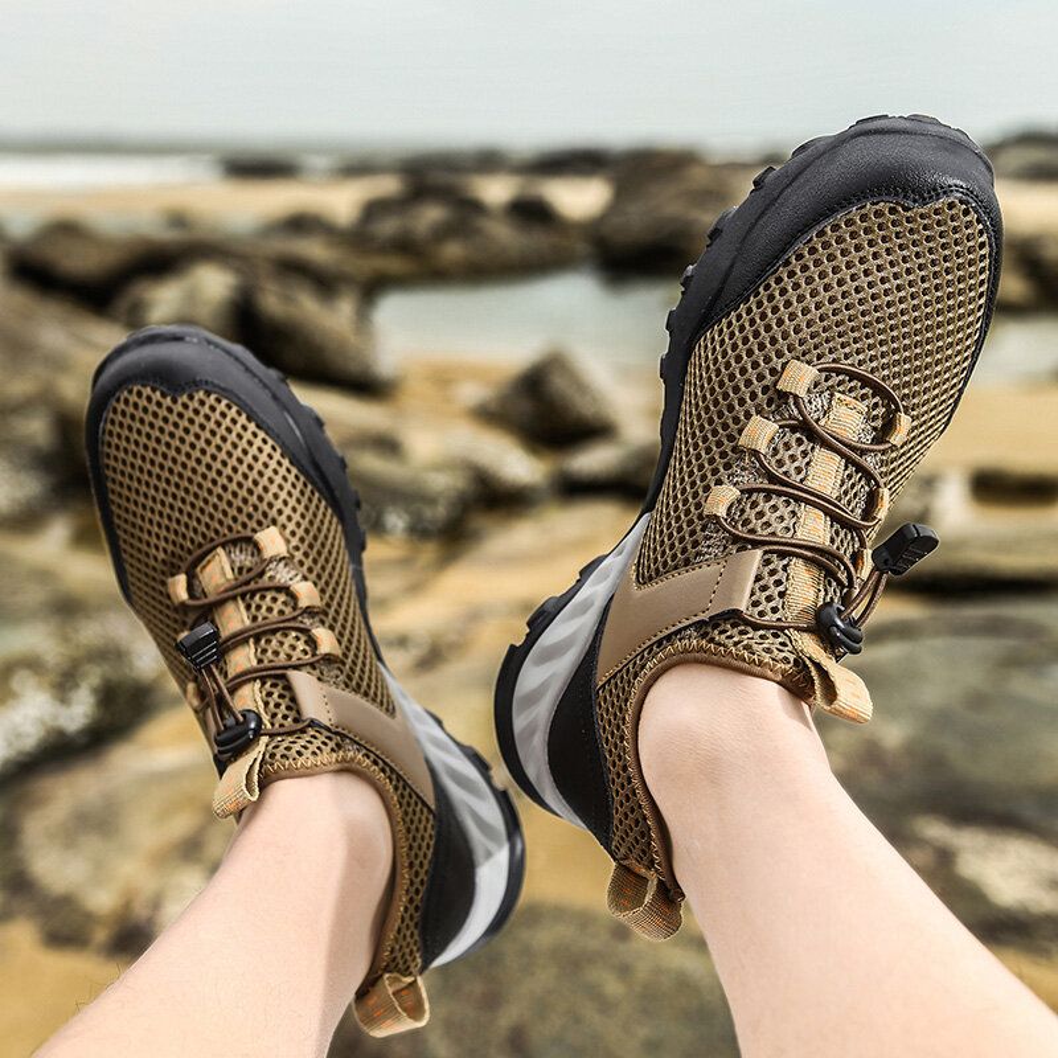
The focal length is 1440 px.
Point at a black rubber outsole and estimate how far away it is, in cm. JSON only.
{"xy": [717, 306], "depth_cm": 49.3}
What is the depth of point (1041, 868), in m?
0.499
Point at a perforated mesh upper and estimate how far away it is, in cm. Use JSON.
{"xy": [730, 378], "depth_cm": 48.4}
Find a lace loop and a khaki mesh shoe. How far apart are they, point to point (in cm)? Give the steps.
Lace loop: at (813, 497), depth ≈ 45.6 cm
Khaki mesh shoe: at (767, 474), depth ≈ 46.4 cm
Gap across the image ≈ 1.6 cm
Depth gap = 46.4 - 45.6 = 0.8 cm
Total distance = √(gap across the image² + depth gap²) = √(1.6² + 0.8²) = 1.8 cm
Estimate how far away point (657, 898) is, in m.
0.429
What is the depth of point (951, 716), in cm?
56.9
